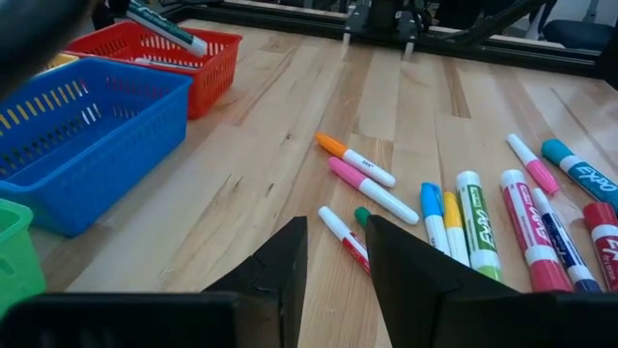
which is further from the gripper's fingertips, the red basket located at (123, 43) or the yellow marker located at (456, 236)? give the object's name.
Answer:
The red basket
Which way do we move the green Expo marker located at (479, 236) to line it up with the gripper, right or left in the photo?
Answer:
Left
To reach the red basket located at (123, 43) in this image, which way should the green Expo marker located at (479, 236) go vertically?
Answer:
Up
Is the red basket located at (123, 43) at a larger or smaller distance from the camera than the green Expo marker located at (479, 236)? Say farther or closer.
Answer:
Farther
